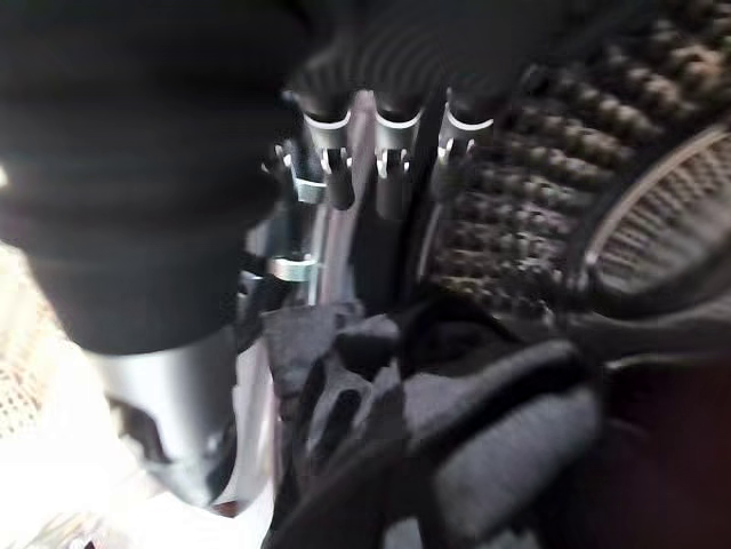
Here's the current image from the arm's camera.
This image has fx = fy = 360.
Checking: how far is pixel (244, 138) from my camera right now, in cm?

6.1 cm

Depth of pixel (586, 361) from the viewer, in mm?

123 mm

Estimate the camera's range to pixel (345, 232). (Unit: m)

0.305 m

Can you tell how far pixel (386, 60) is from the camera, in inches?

2.6 in

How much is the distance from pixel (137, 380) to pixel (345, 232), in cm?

23.9 cm

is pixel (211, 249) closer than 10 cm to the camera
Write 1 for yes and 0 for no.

1

